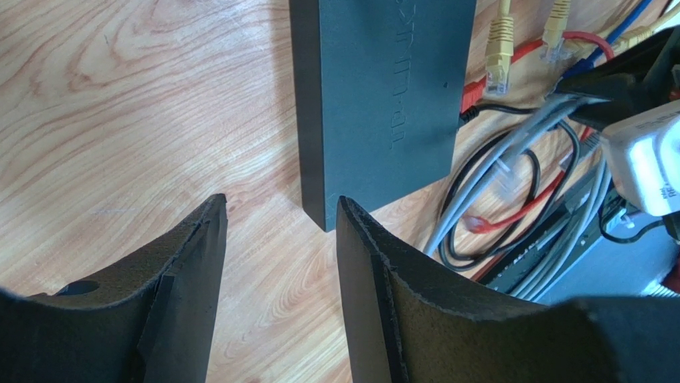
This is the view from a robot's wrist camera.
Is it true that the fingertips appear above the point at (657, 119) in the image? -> No.
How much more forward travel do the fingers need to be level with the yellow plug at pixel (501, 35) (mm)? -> 130 millimetres ahead.
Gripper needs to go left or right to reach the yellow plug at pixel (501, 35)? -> Right, judging by the image.
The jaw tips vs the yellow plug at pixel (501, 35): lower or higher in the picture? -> The jaw tips are lower in the picture.
